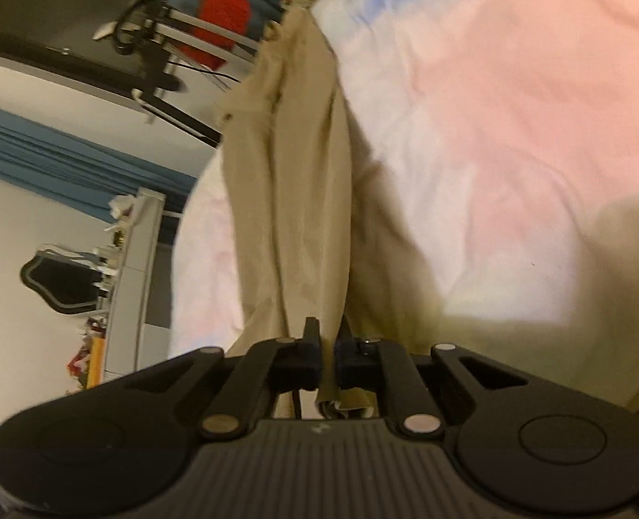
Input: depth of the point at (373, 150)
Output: About 261mm.
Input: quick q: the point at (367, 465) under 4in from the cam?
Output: Yes.
